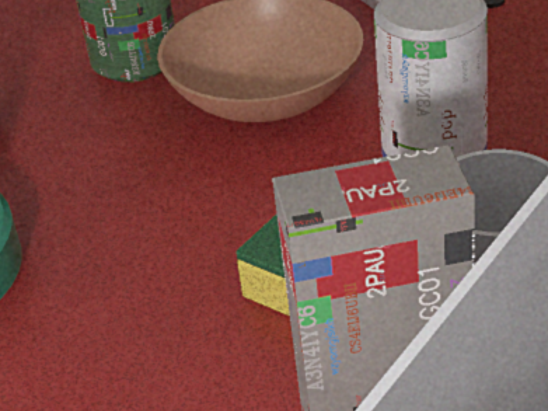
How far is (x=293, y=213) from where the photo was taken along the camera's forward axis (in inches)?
22.94

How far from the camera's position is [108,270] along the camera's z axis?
2.663 ft

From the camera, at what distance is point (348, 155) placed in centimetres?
88.1

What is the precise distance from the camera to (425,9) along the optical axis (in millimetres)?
778

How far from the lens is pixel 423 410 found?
509 mm

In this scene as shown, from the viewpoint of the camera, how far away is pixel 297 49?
38.28 inches

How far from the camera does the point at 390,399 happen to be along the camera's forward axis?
0.48m
